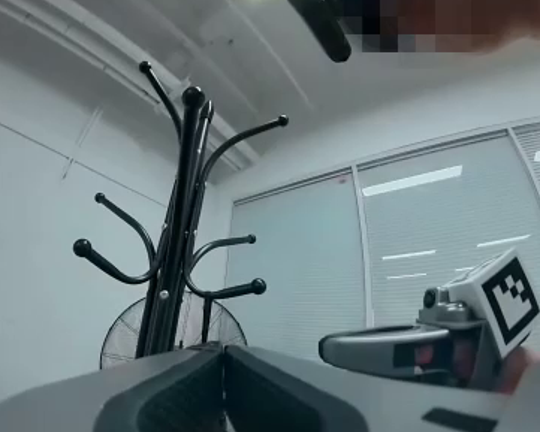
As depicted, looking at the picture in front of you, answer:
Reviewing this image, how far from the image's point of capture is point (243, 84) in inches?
89.76

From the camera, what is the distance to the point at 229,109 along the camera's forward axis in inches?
94.76

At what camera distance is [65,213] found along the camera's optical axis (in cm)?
104.8

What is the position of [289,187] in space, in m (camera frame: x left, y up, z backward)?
(-0.159, 0.230, -1.848)

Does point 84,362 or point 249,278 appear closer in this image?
point 84,362

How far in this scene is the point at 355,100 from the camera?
6.221 feet

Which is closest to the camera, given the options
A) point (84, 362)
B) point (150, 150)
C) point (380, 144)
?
point (84, 362)

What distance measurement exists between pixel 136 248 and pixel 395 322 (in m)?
1.729

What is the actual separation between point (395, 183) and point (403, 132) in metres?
0.432

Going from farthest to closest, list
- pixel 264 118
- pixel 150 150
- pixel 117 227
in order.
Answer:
pixel 264 118, pixel 150 150, pixel 117 227

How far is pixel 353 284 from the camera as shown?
50.95 inches

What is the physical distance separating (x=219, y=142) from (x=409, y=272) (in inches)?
66.97

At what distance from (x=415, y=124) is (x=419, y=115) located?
10.0cm

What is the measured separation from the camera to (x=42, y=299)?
0.814 metres

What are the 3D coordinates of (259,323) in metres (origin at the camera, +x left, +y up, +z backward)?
(0.054, -0.743, -1.458)

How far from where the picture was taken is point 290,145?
2037 mm

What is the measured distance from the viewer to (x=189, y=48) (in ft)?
5.776

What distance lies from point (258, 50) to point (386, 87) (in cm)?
122.1

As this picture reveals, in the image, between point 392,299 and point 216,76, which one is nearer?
point 392,299

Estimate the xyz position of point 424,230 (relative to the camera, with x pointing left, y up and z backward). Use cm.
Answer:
(-89.2, -6.8, -122.8)

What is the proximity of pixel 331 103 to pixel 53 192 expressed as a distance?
2.301m

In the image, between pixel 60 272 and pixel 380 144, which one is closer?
pixel 60 272

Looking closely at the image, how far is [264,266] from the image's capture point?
1647 millimetres
